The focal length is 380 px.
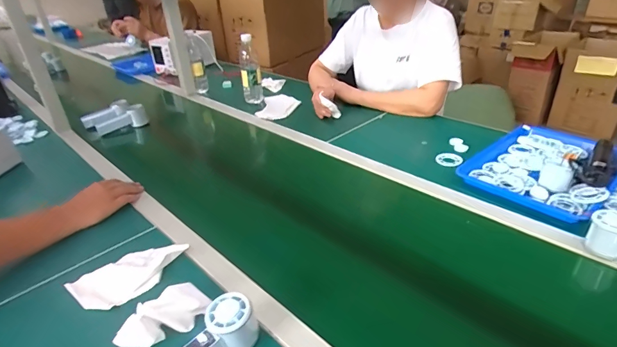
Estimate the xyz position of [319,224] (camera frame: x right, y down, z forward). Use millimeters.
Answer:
(30, 138, 1037)

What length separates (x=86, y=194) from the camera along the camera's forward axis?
74.5 centimetres

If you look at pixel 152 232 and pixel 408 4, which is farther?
pixel 408 4

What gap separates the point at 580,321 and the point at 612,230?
0.590 m

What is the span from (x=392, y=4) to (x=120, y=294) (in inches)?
42.27

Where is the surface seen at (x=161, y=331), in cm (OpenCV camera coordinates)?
(-19.7, 21.2, 51.3)

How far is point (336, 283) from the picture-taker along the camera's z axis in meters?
1.090

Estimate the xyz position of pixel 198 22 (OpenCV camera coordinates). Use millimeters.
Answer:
(-747, -1030, 2601)

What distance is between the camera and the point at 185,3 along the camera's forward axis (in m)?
2.437

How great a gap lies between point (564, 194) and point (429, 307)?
0.566 m

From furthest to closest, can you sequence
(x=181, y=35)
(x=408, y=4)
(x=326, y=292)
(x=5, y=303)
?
(x=181, y=35), (x=408, y=4), (x=326, y=292), (x=5, y=303)

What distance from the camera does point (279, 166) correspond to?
940 mm

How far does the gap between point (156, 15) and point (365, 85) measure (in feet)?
6.004

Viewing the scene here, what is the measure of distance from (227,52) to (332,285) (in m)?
2.196

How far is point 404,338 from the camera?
1.135 m

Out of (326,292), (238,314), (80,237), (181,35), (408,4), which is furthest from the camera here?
(181,35)

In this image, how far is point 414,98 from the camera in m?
1.151

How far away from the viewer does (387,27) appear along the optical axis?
4.065 ft

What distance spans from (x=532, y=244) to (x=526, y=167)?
38.4 centimetres

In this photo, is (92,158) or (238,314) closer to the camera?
(238,314)

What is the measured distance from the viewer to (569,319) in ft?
3.406

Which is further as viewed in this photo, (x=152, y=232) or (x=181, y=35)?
(x=181, y=35)

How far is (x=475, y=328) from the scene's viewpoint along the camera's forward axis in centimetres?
113.3
